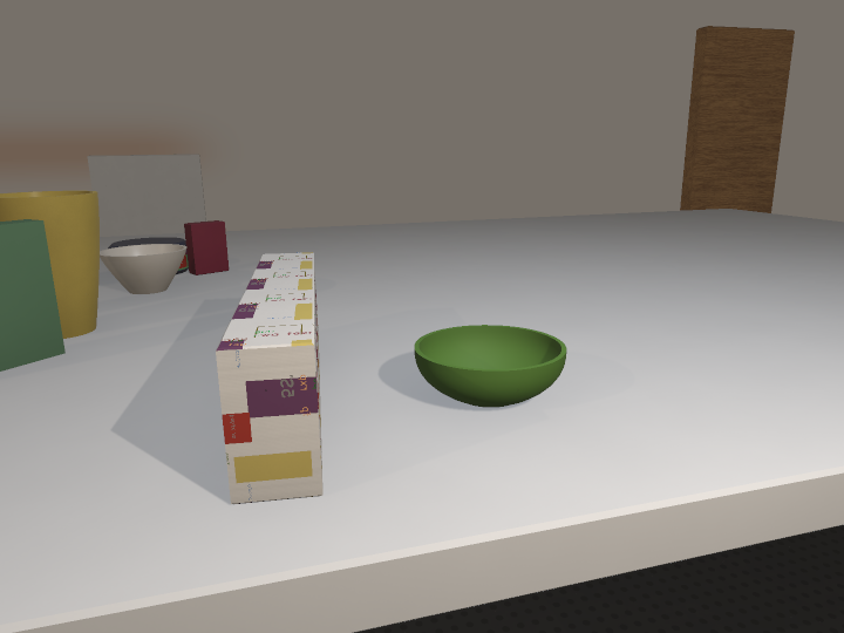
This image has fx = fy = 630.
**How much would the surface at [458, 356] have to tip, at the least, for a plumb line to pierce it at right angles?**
50°

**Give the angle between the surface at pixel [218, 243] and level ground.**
90°

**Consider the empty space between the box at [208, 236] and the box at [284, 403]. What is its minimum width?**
29.2 cm

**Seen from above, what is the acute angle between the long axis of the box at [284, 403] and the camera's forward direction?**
9°

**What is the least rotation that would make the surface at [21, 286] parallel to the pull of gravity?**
0°

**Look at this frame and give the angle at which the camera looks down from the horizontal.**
15°

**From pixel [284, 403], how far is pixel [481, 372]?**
10.6 cm

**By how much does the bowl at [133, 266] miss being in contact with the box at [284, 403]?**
20.3 cm

